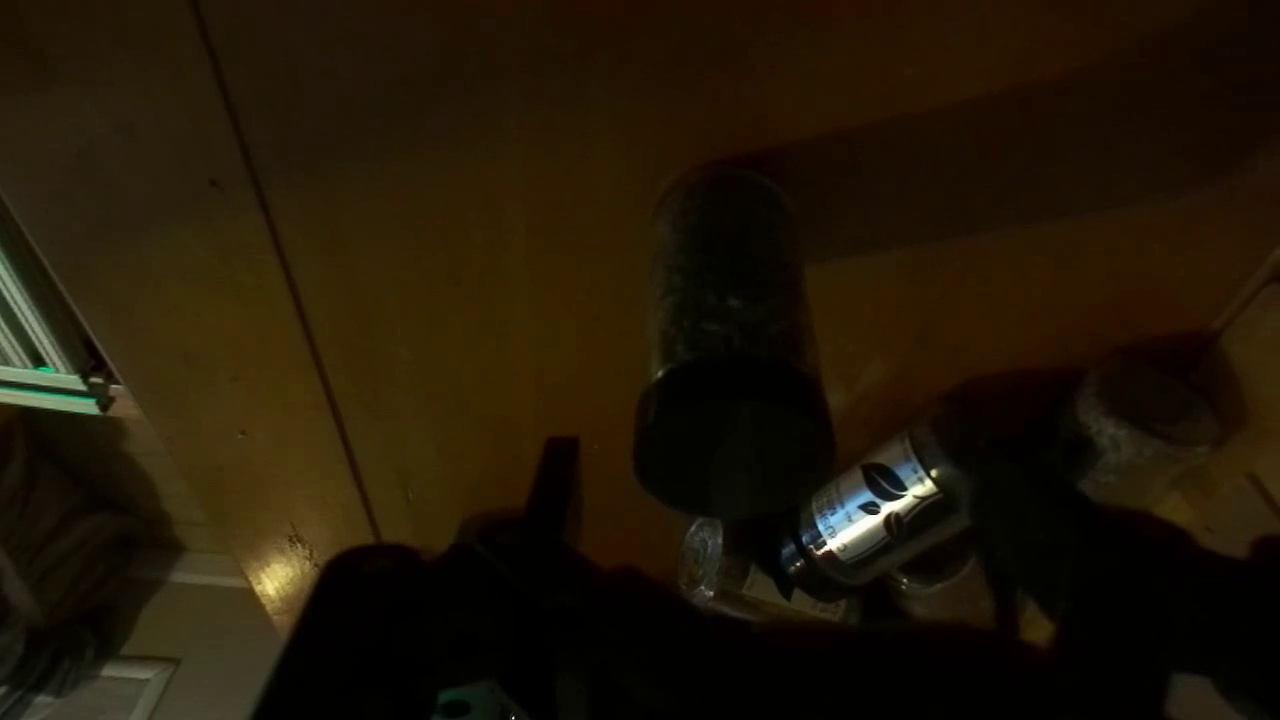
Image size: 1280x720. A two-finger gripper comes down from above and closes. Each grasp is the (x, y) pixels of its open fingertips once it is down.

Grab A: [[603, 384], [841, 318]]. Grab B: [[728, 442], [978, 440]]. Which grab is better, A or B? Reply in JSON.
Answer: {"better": "A", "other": "finger_hits_object"}

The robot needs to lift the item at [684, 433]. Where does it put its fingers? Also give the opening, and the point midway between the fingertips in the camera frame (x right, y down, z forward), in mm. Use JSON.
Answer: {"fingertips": [[595, 377], [867, 364]], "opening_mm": 67, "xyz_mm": [21, 2, 182]}

